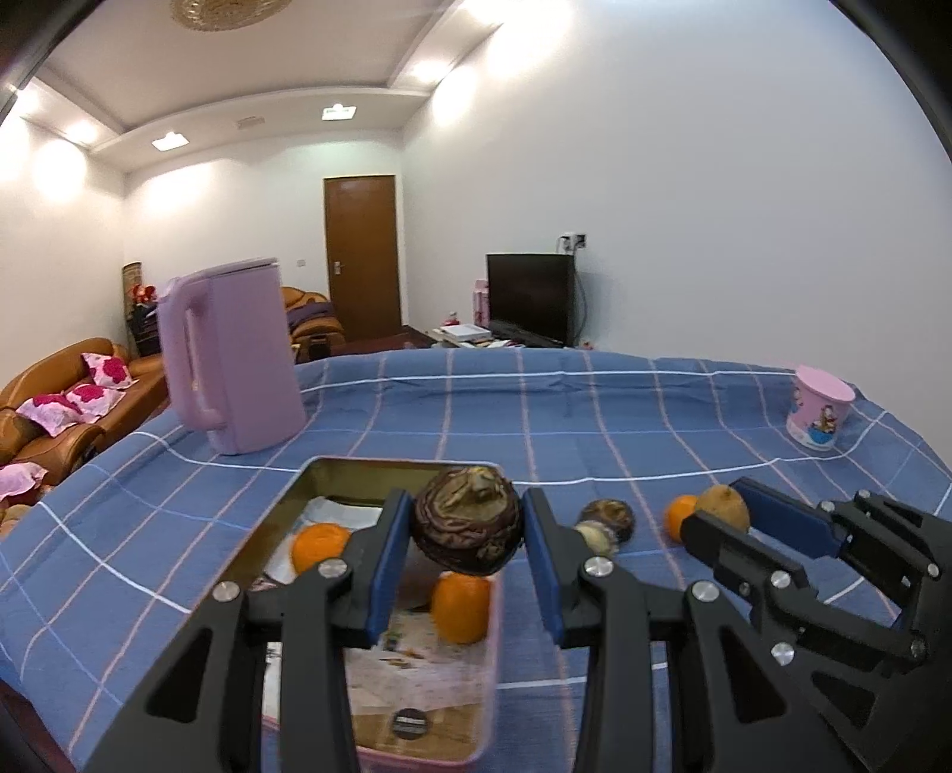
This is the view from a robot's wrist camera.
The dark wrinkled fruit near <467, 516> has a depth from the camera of 10.7 centimeters.
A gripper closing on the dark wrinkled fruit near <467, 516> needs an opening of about 3.5 centimeters.
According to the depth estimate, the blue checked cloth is 42.2 centimeters from the camera.
